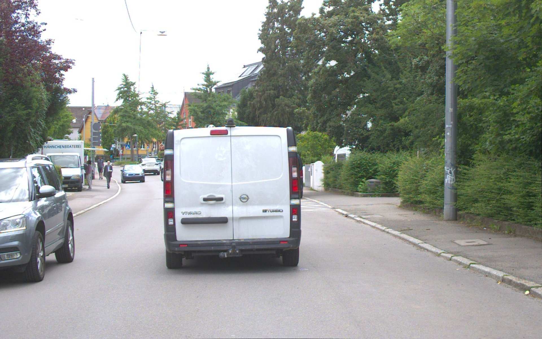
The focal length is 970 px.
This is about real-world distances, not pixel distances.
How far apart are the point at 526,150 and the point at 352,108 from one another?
79.5 feet

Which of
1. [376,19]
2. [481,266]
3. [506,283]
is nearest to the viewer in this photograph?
[506,283]

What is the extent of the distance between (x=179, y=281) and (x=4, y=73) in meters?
13.7

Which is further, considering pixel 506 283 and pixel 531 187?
pixel 531 187

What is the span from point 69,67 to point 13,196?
17705mm

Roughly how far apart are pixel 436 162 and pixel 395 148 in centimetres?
1267

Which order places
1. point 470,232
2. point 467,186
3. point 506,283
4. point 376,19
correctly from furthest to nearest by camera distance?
point 376,19
point 467,186
point 470,232
point 506,283

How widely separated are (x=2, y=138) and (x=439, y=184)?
11589 mm

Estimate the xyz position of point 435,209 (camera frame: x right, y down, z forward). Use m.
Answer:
(4.63, 1.21, 26.93)

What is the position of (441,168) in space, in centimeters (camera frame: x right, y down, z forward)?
(486, 7, 2719)

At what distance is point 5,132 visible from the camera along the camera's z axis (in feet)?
83.5

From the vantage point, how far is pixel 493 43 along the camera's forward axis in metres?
20.7

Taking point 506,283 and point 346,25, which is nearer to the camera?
point 506,283

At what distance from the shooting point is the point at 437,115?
30007mm

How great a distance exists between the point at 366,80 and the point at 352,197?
712cm

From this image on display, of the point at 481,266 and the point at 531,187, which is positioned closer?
the point at 481,266

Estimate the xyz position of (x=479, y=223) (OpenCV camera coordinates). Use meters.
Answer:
(4.82, 1.30, 22.23)

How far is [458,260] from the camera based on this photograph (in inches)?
583

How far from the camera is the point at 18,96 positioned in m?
25.3

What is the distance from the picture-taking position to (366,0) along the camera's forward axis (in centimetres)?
4402

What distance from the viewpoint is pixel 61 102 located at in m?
32.3

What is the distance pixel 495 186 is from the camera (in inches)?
805

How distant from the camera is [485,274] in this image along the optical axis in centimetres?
1315
